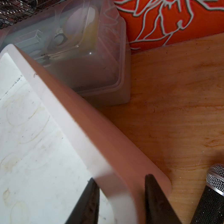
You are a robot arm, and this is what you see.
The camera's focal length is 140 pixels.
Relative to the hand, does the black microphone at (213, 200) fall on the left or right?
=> right
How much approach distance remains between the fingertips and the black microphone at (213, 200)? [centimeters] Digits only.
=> 8.8
